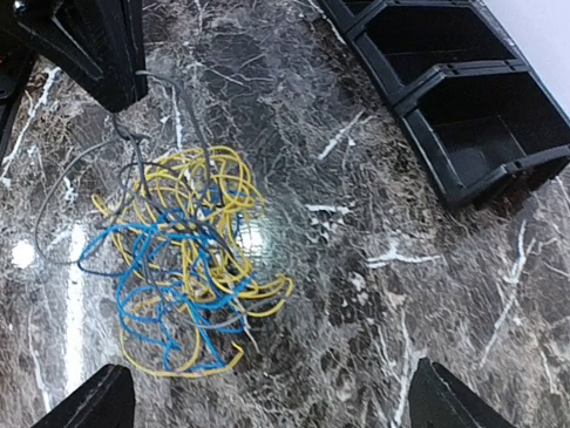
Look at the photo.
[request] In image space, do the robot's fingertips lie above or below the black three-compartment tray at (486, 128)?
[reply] In the image, the robot's fingertips are below the black three-compartment tray at (486, 128).
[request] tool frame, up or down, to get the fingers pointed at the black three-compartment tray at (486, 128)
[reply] It's down.
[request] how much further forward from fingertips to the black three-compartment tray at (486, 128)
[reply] 35.2 cm more.
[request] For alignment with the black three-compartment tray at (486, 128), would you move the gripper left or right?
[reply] Hmm, right.
